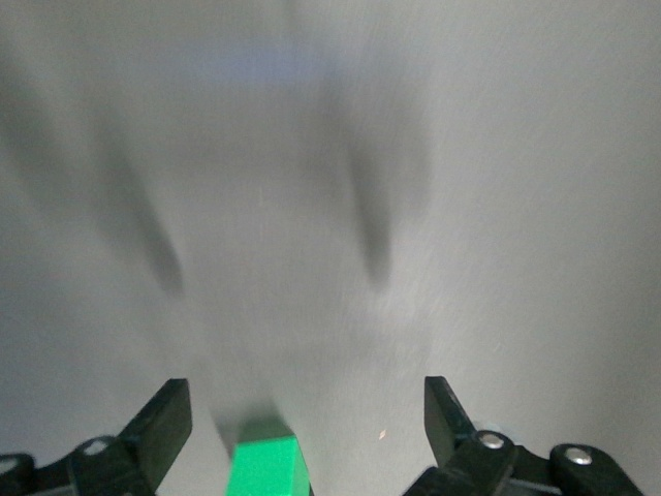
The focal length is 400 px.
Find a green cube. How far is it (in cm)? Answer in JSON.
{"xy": [268, 467], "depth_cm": 19.7}
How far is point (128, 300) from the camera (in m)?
0.178
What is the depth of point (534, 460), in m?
0.104
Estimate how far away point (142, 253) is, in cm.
16.8
